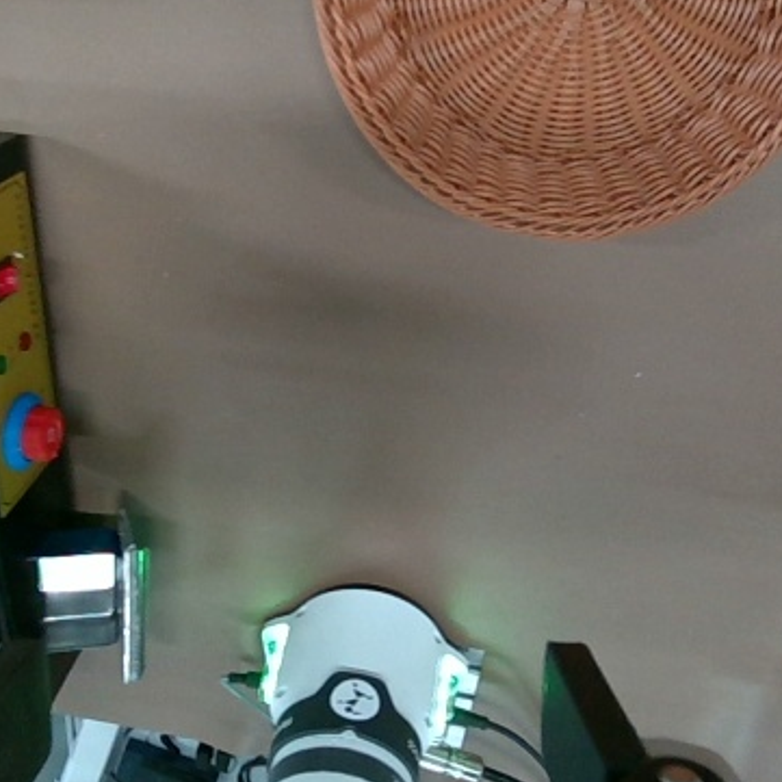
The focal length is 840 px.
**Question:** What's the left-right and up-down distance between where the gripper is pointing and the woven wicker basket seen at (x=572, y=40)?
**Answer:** 13.6 centimeters to the right and 19.8 centimeters up.

